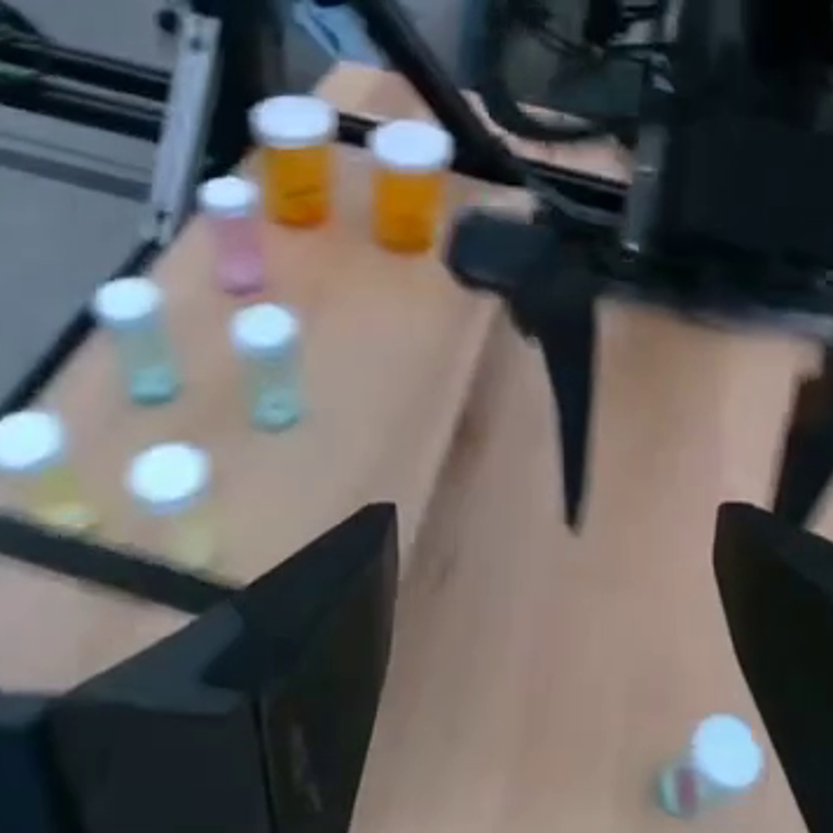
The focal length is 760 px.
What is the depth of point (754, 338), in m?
0.54
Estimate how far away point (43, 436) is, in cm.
28.2
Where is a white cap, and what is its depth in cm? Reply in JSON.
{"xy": [293, 120], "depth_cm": 43.5}
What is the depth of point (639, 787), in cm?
33.4
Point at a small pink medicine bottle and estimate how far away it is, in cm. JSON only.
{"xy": [225, 195], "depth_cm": 38.7}
